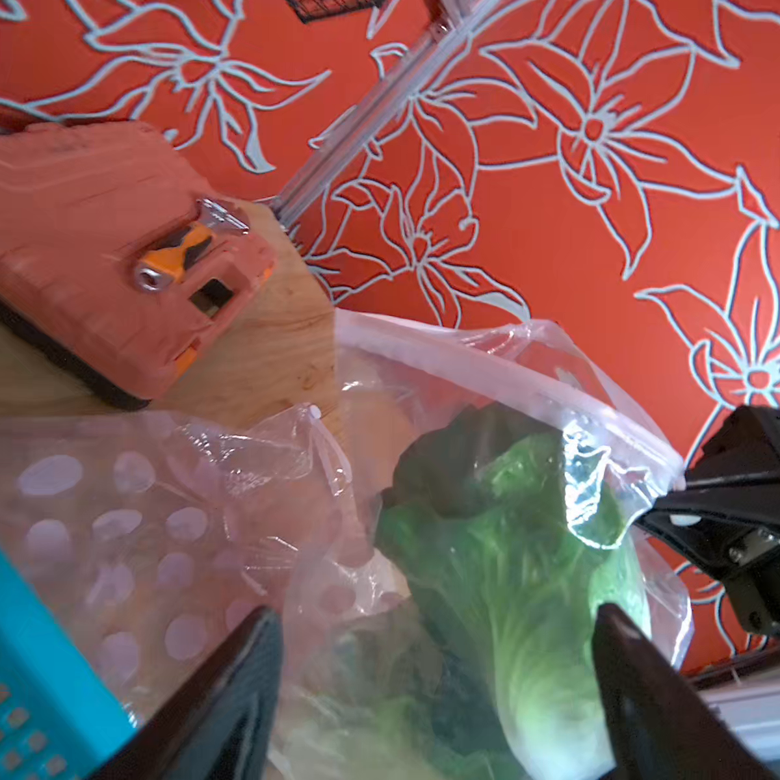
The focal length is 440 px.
Input: Which sideways direction should the gripper take to line up with the orange tool case @ [49, 218]? Answer in JSON.
Output: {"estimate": "left"}
Input: In the camera frame, which vertical direction should the end effector take to move away from the orange tool case @ [49, 218]: up or down? Answer in JSON.
Output: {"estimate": "down"}
